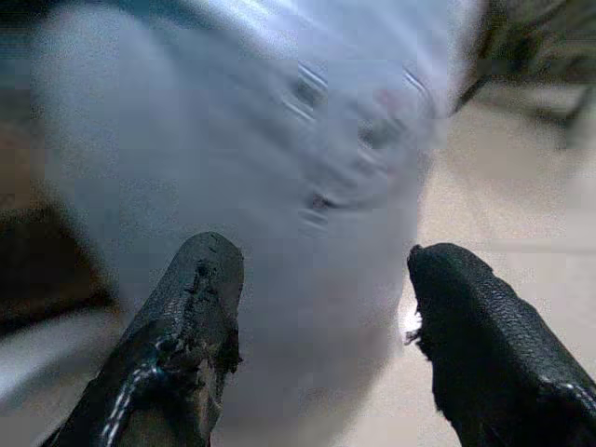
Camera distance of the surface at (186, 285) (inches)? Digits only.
2.9
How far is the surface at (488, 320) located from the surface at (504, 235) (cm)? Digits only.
90.4
